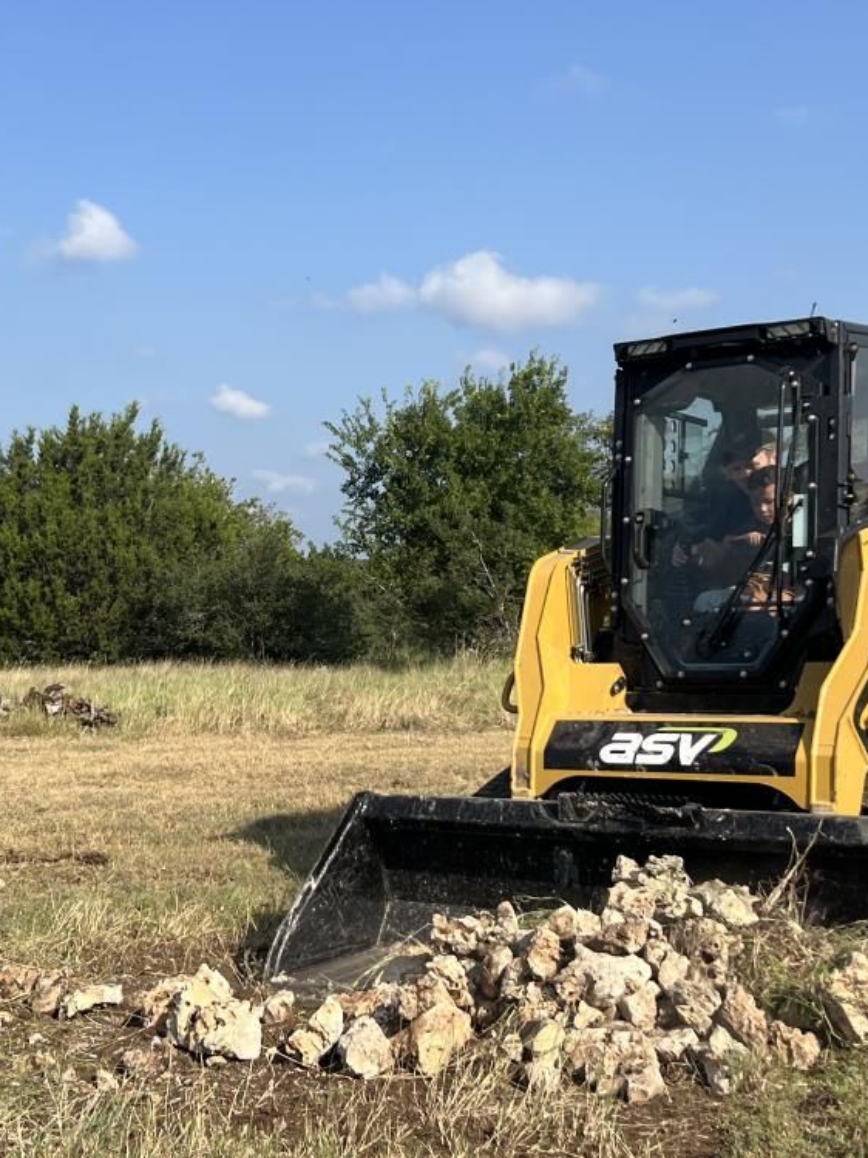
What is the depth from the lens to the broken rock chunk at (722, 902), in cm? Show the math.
Edge pixels: (694, 895), (759, 914)
Real size across the line of sight ≈ 22.2 cm
Apparent size = √((759 − 694)² + (914 − 895)²) = 68 px
Focal length ≈ 1630 px
Depth = focal length × real size ÷ apparent size = 1630 × 22.2 ÷ 68 = 532.1 cm
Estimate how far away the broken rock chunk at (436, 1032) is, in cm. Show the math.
Edge pixels: (467, 1012), (414, 1072)
Real size across the line of sight ≈ 23.3 cm
Apparent size = √((467 − 414)² + (1072 − 1012)²) = 80 px
Depth = focal length × real size ÷ apparent size = 1630 × 23.3 ÷ 80 = 474.7 cm
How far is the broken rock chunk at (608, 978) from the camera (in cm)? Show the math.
Edge pixels: (565, 986), (652, 986)
Real size across the line of sight ≈ 26.3 cm
Apparent size = 652 − 565 = 87 px
Depth = focal length × real size ÷ apparent size = 1630 × 26.3 ÷ 87 = 492.7 cm
